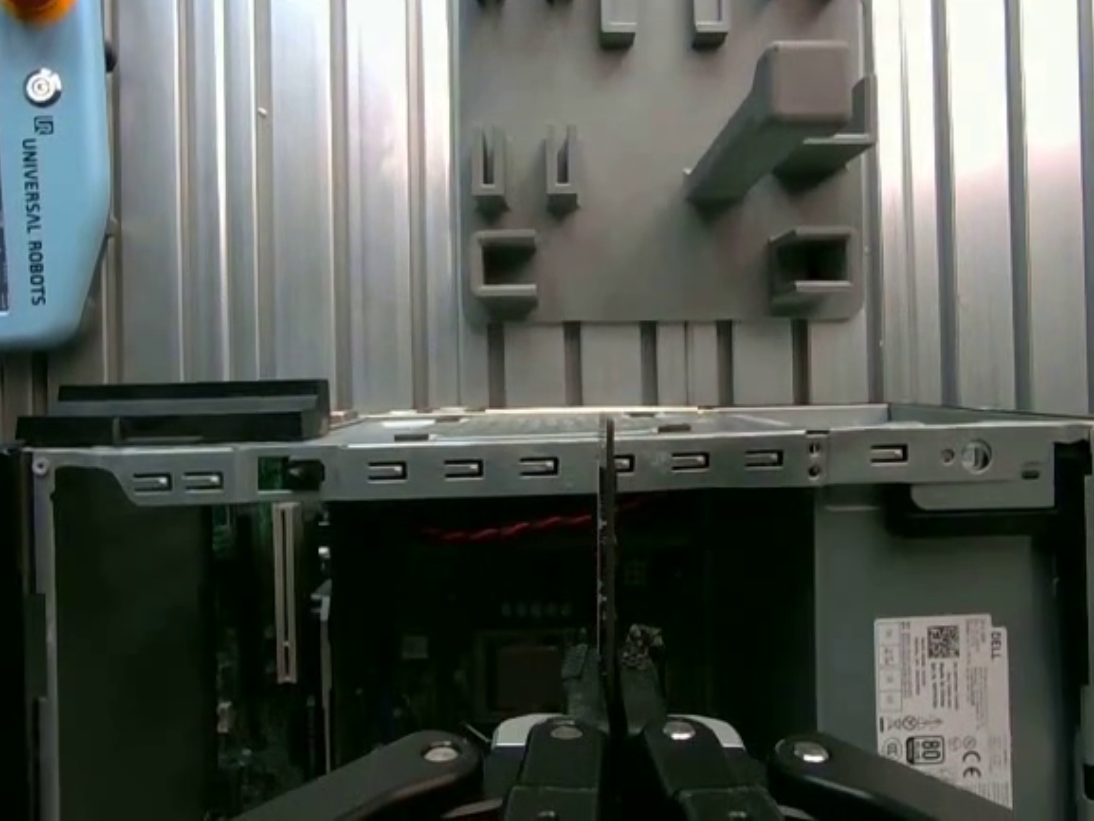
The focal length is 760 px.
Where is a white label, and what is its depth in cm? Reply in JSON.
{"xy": [943, 664], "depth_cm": 23.5}
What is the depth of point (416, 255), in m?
0.388
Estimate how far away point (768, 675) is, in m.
0.290
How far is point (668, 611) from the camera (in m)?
0.375
